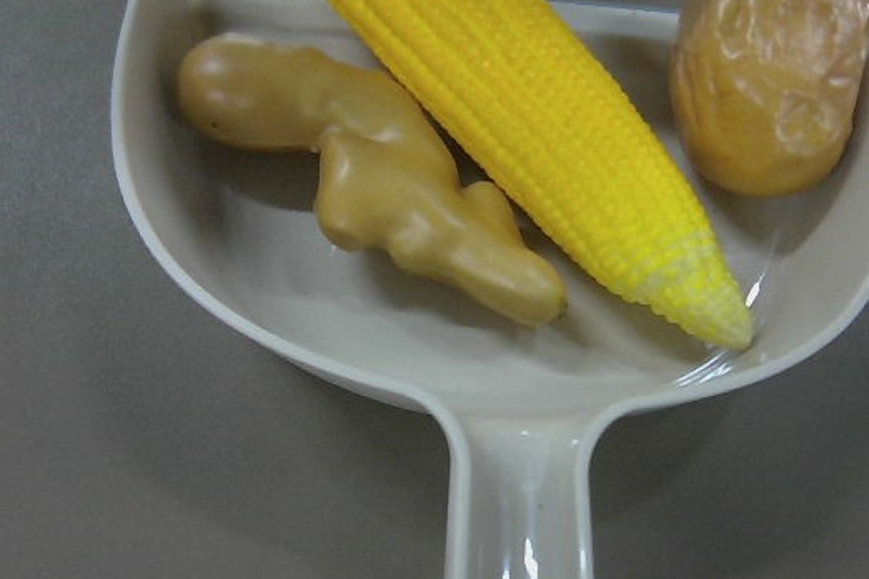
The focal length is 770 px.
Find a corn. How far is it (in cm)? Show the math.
Pixel: (456, 22)
Edge pixels: (493, 178), (607, 73)
Size in pixels = √((607 − 493)² + (178 − 73)²) = 155 px
True size ≈ 4.5 cm
Distance from the camera = focal length × true size ÷ size in pixels = 770 × 4.5 ÷ 155 = 22.4 cm
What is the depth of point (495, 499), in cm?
17.4
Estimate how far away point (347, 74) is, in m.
0.23
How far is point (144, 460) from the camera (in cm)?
22.4
